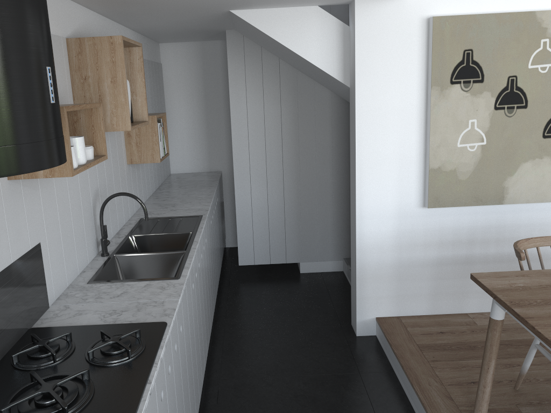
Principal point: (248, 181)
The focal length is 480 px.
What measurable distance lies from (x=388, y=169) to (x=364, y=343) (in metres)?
1.22

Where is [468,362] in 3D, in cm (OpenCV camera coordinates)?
(130, 106, 279)

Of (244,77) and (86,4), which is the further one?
(244,77)

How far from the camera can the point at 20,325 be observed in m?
1.82

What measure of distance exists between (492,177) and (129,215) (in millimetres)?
2508

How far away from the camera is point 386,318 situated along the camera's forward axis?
3.36 meters

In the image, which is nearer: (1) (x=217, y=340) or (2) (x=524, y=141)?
(2) (x=524, y=141)

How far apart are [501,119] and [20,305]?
2912 mm

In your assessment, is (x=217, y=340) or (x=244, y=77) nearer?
(x=217, y=340)

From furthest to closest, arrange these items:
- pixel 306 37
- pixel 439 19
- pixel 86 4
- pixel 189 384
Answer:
pixel 306 37 → pixel 439 19 → pixel 86 4 → pixel 189 384

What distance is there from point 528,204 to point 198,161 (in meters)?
3.21

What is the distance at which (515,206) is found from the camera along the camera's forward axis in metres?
3.22

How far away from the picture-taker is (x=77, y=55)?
2427 mm

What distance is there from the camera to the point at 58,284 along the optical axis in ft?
7.16

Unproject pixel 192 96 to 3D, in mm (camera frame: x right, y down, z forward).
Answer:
(-597, -911, 5123)

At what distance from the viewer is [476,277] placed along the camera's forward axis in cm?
215

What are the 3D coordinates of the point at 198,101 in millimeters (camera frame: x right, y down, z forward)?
(-540, -855, 5135)

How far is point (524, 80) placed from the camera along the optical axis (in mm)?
2996

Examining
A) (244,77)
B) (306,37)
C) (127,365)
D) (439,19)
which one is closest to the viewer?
(127,365)

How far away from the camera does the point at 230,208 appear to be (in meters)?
5.36

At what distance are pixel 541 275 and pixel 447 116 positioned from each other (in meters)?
1.23

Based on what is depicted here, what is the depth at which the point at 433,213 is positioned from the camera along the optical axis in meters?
3.23

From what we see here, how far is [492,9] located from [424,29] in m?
0.43
